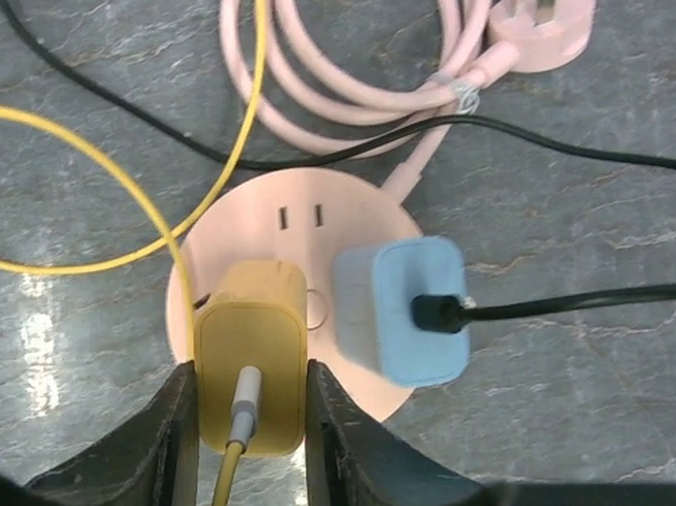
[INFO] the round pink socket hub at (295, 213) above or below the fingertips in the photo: Above.
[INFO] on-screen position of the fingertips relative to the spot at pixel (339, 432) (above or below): Above.
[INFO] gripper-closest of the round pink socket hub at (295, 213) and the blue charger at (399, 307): The blue charger.
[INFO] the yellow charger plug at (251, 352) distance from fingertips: 18 millimetres.
